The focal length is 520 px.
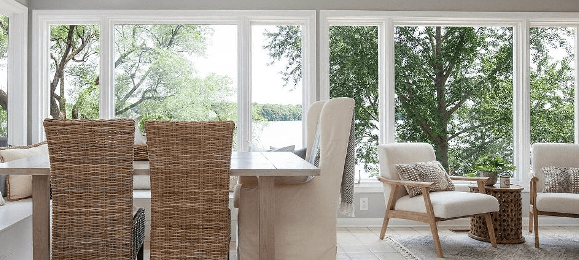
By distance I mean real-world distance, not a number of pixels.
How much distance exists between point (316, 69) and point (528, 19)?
2169 mm

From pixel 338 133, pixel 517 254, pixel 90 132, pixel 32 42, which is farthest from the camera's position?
pixel 32 42

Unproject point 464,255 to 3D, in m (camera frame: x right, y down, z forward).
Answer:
(1.31, 0.94, 3.94)

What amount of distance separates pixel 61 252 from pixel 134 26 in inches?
111

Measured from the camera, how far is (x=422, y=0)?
5.09 metres

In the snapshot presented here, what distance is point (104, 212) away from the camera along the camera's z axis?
2.77 meters

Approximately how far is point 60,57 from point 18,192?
154 centimetres

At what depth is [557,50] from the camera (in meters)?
5.31

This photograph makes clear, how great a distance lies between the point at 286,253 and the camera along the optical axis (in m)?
3.30

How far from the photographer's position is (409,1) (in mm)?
5091

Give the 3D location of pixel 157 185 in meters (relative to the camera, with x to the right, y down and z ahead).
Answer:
(-0.70, 0.30, 2.79)

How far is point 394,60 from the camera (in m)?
5.20

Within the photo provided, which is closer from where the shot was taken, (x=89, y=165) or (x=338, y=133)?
(x=89, y=165)

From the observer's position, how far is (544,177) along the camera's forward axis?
15.1ft

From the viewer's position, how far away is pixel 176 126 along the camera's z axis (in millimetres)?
2722

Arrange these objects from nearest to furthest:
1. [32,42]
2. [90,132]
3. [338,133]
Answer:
1. [90,132]
2. [338,133]
3. [32,42]

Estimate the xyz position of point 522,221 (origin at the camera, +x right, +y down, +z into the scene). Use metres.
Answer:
(2.32, 0.91, 5.19)

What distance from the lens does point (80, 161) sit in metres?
2.71

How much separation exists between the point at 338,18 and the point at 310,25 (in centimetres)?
29

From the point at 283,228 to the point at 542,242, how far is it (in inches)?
96.8

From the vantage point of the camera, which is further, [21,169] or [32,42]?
[32,42]

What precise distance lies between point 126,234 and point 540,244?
10.9 ft

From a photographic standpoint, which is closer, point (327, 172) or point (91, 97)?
point (327, 172)
